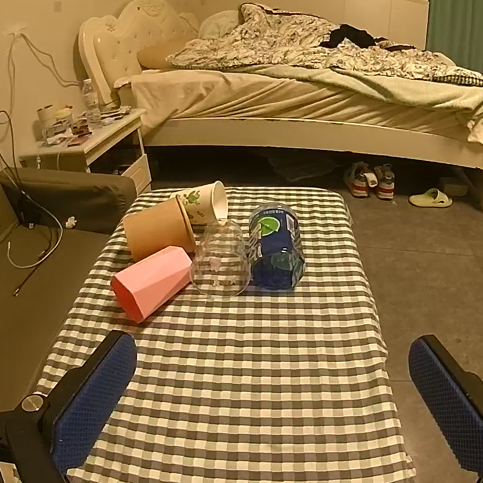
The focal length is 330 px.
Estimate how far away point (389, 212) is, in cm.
148.5
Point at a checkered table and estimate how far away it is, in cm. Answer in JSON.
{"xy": [233, 388], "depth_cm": 30.9}
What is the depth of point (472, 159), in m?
1.34
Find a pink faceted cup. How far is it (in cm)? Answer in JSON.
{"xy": [151, 282], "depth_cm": 35.5}
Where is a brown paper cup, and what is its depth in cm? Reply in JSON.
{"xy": [159, 232], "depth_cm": 41.4}
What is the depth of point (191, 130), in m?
1.46
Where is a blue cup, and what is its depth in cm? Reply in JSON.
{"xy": [278, 248], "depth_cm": 39.2}
